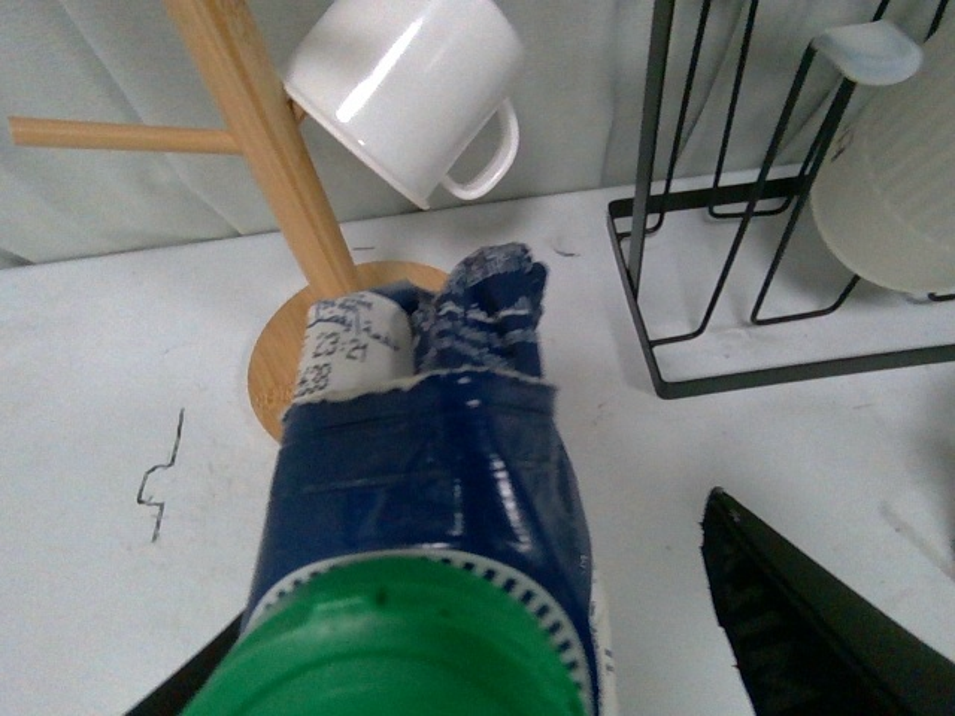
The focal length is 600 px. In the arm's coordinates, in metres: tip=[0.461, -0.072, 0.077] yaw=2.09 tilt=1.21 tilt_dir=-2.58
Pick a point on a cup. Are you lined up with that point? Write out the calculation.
Cup: pixel (406, 78)
Spot straight below the gripper: (529, 492)
Error right in the image ≈ -0.032 m
Error up in the image ≈ 0.145 m
Image right, in the arm's axes = (cos(yaw), sin(yaw)) = (cos(2.09), sin(2.09)) = (-0.496, 0.868)
Image up, in the arm's axes = (-sin(yaw), cos(yaw)) = (-0.868, -0.496)
Move = error right × image right + error up × image up = -0.032 × (-0.496, 0.868) + 0.145 × (-0.868, -0.496) = (-0.110, -0.100) m
Target = tip + move = (0.461, -0.072) + (-0.110, -0.100) = (0.351, -0.172) m
Length of the move = √((-0.110)² + (-0.100)²) = 0.149 m
Lined up (within 0.02 m)? 0.149 ≥ 0.02, so no
